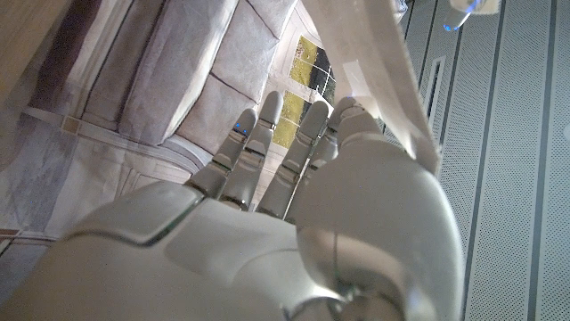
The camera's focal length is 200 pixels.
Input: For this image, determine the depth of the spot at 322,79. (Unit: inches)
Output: 24.3 in
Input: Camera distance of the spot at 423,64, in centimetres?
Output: 134.9 cm
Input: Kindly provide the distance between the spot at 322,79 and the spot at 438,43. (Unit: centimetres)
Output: 124.0 cm
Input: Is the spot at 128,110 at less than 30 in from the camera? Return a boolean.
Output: True
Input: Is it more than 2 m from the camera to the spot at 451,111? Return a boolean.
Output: False
